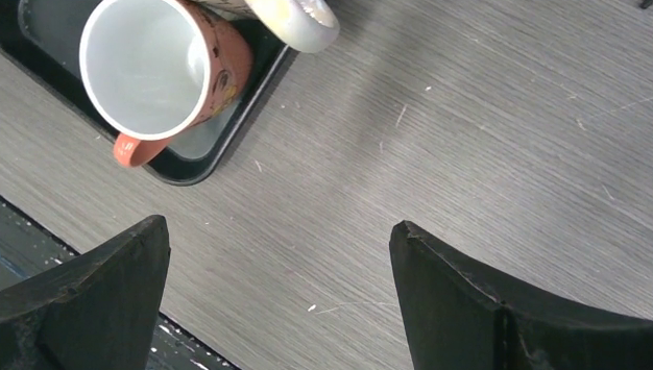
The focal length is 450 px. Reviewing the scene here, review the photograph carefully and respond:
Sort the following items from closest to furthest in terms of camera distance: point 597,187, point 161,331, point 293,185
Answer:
1. point 597,187
2. point 293,185
3. point 161,331

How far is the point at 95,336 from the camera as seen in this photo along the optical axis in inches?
3.51

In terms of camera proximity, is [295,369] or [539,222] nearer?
[539,222]

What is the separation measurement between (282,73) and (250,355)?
0.25 m

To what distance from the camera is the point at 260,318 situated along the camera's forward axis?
1.268 feet

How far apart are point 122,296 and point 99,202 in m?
0.33

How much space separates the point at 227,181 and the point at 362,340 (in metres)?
0.17

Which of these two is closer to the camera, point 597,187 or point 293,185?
point 597,187

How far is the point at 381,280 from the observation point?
13.90 inches

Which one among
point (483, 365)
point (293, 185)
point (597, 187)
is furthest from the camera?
point (293, 185)

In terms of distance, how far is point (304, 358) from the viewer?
0.39m

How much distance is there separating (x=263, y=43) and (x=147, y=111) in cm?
10.4

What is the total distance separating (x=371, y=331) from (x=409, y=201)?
0.371ft

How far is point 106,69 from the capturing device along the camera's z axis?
25.1 centimetres

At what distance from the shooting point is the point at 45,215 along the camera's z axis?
1.346ft

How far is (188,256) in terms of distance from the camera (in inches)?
15.19

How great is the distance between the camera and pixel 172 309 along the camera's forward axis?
1.327ft

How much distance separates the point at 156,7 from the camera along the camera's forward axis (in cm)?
24.2

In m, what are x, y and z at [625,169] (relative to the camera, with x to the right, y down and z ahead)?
(0.186, -0.010, 0.297)

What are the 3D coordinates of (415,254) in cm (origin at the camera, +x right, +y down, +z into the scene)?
(2.4, 1.9, 12.4)

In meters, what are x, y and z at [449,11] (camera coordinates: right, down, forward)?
(0.078, -0.111, 0.293)

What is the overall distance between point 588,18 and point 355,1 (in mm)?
141

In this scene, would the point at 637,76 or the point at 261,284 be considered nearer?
the point at 637,76
